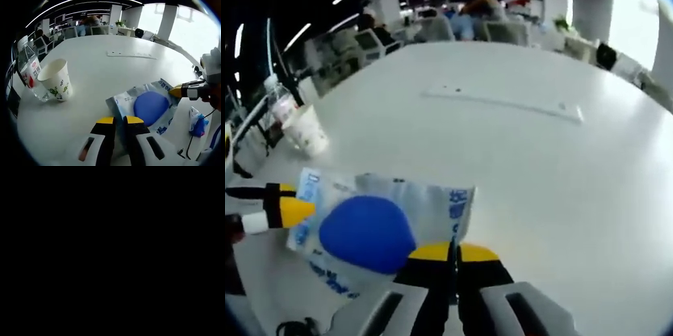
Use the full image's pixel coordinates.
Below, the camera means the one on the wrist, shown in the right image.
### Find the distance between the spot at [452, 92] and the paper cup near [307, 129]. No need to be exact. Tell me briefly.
Best guess: 27 cm.

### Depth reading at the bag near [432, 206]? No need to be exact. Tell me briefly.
Around 15 cm.

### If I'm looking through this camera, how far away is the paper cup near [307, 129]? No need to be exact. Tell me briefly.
The camera is 20 cm from the paper cup near [307, 129].

